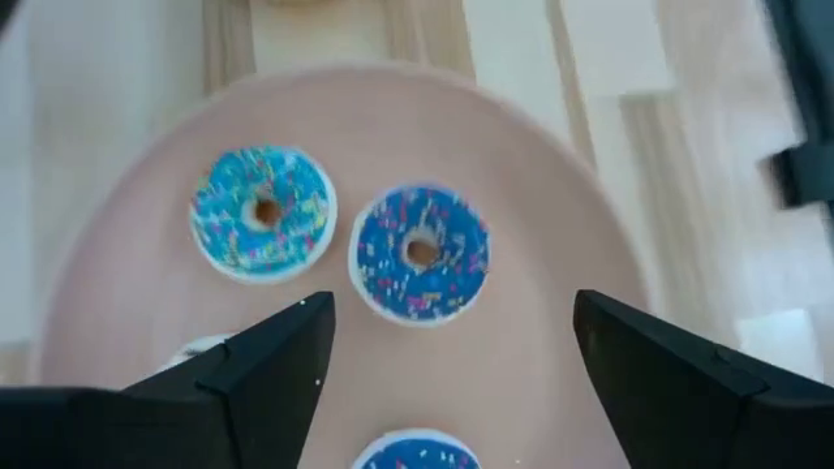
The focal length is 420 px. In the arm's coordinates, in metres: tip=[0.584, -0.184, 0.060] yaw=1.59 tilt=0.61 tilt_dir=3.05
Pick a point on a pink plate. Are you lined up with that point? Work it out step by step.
Pink plate: at (478, 378)
Going straight down, the gripper lands at: (450, 317)
Gap right in the image ≈ 0.012 m
Gap up in the image ≈ -0.018 m
Image right, in the arm's axes = (cos(yaw), sin(yaw)) = (cos(1.59), sin(1.59)) = (-0.019, 1.000)
Image up, in the arm's axes = (-sin(yaw), cos(yaw)) = (-1.000, -0.019)
Move = gap right × image right + gap up × image up = 0.012 × (-0.019, 1.000) + (-0.018) × (-1.000, -0.019) = (0.018, 0.012) m
New position = tip + move = (0.584, -0.184) + (0.018, 0.012) = (0.602, -0.172) m
Distance to move = √(0.018² + 0.012²) = 0.022 m
Lined up (within 0.02 m)? 0.022 ≥ 0.02, so no
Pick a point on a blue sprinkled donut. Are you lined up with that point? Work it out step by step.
Blue sprinkled donut: at (262, 245)
Going straight down, the gripper lands at: (450, 317)
Gap right in the image ≈ -0.057 m
Gap up in the image ≈ 0.021 m
Image right, in the arm's axes = (cos(yaw), sin(yaw)) = (cos(1.59), sin(1.59)) = (-0.019, 1.000)
Image up, in the arm's axes = (-sin(yaw), cos(yaw)) = (-1.000, -0.019)
Move = gap right × image right + gap up × image up = -0.057 × (-0.019, 1.000) + 0.021 × (-1.000, -0.019) = (-0.020, -0.057) m
New position = tip + move = (0.584, -0.184) + (-0.020, -0.057) = (0.564, -0.241) m
Distance to move = √((-0.020)² + (-0.057)²) = 0.060 m
Lined up (within 0.02 m)? 0.060 ≥ 0.02, so no
